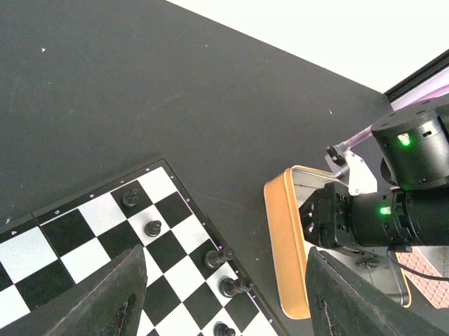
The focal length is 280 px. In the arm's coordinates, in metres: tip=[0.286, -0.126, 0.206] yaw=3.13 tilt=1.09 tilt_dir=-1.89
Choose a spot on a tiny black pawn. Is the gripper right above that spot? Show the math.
Tiny black pawn: at (130, 199)
Going straight down, the gripper lands at: (116, 308)
Offset right in the picture ≈ -0.011 m, ignoring height (the point only appears right of the landing spot because of the viewpoint)
Offset up in the picture ≈ 0.093 m
Picture right, in the arm's axes = (cos(yaw), sin(yaw)) = (cos(3.13), sin(3.13)) = (-1.000, 0.012)
Picture up, in the arm's axes = (-sin(yaw), cos(yaw)) = (-0.012, -1.000)
Move = offset right × picture right + offset up × picture up = -0.011 × (-1.000, 0.012) + 0.093 × (-0.012, -1.000) = (0.010, -0.093) m
Target = tip + move = (0.286, -0.126) + (0.010, -0.093) = (0.296, -0.219) m
Length of the move = √(0.010² + (-0.093)²) = 0.094 m
Lined up (within 0.02 m)? 0.094 ≥ 0.02, so no
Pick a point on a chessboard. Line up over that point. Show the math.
Chessboard: at (61, 243)
Going straight down, the gripper lands at: (116, 308)
Offset right in the picture ≈ -0.058 m
Offset up in the picture ≈ 0.045 m
Picture right, in the arm's axes = (cos(yaw), sin(yaw)) = (cos(3.13), sin(3.13)) = (-1.000, 0.012)
Picture up, in the arm's axes = (-sin(yaw), cos(yaw)) = (-0.012, -1.000)
Move = offset right × picture right + offset up × picture up = -0.058 × (-1.000, 0.012) + 0.045 × (-0.012, -1.000) = (0.057, -0.046) m
Target = tip + move = (0.286, -0.126) + (0.057, -0.046) = (0.343, -0.172) m
Length of the move = √(0.057² + (-0.046)²) = 0.073 m
Lined up before moving (within 0.02 m)? 0.073 ≥ 0.02, so no
